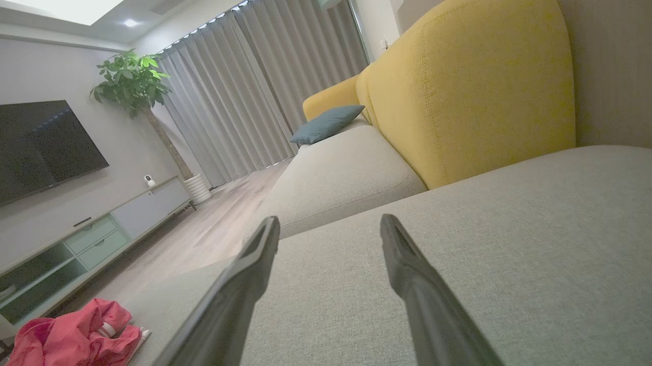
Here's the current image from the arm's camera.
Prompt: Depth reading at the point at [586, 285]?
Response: About 0.20 metres.

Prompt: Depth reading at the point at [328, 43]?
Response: About 3.31 metres.

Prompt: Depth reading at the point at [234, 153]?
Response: About 3.98 metres.

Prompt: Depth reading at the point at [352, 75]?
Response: About 3.42 metres.

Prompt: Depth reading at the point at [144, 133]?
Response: About 3.21 metres.

